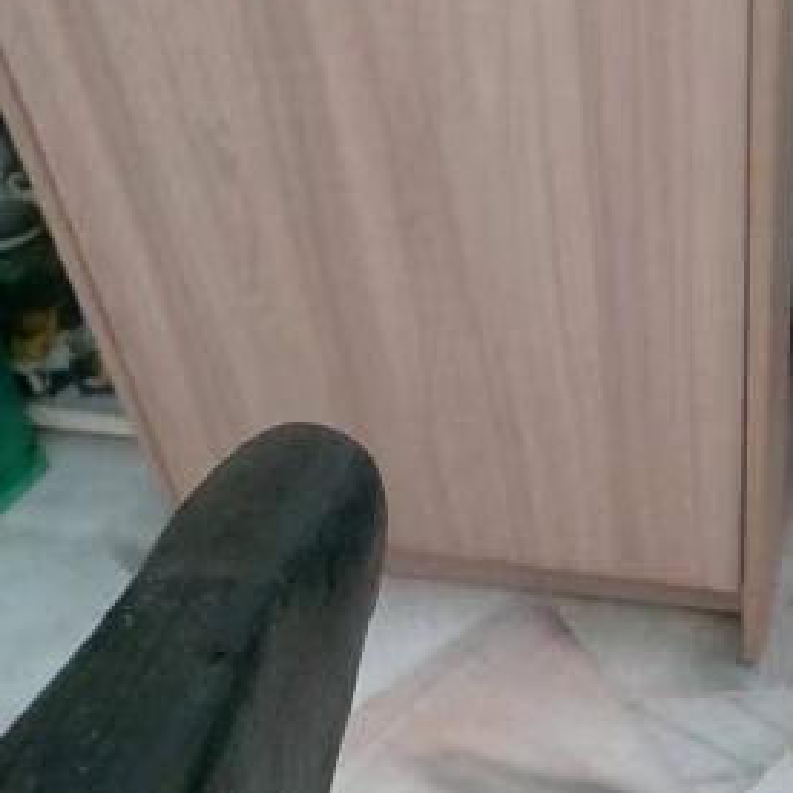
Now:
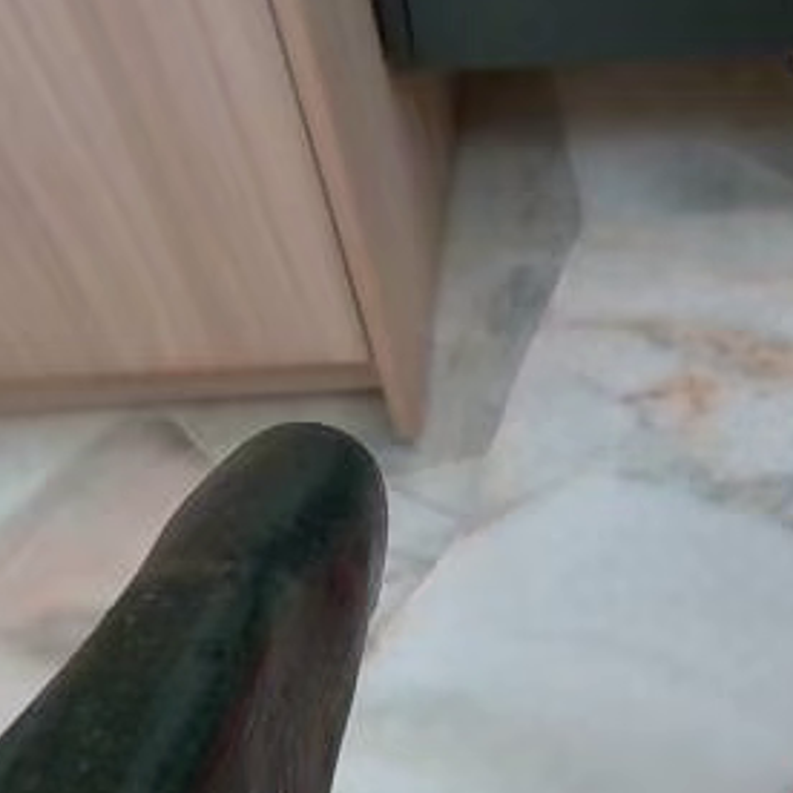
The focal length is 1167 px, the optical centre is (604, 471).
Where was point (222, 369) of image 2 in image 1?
[618, 577]
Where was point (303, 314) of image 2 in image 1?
[696, 547]
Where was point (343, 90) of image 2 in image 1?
[771, 384]
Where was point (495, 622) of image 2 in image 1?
out of view
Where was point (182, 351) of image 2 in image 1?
[591, 558]
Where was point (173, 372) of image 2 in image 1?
[579, 572]
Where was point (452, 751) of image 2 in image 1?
out of view
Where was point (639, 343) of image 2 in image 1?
out of view
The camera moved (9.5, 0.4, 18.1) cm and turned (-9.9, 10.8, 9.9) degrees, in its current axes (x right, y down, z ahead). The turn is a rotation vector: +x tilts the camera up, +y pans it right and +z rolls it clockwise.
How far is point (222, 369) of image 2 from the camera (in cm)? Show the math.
Same point in image 1: (618, 577)
Lens distortion: small
With the camera's turn undone = (618, 577) rotated by (9.9, -10.8, -9.9) degrees = (397, 391)
Disparity in x = 397 − 222 = 175 px
Pixels from centre = 397 − 604 = -207 px
Depth = (focal length × move right − pixels from centre × move ahead) / disparity = (1167 × 9.5 − (-207) × 18.1) / 175 = (11086.5 − (-3746.7)) / 175 = 14833.2 / 175 = 84.8 cm
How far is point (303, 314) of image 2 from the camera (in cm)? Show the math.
Same point in image 1: (696, 547)
Lens distortion: small
With the camera's turn undone = (696, 547) rotated by (9.9, -10.8, -9.9) degrees = (470, 347)
Disparity in x = 470 − 303 = 167 px
Pixels from centre = 470 − 604 = -134 px
Depth = (focal length × move right − pixels from centre × move ahead) / disparity = (1167 × 9.5 − (-134) × 18.1) / 167 = (11086.5 − (-2425.4)) / 167 = 13511.9 / 167 = 80.9 cm
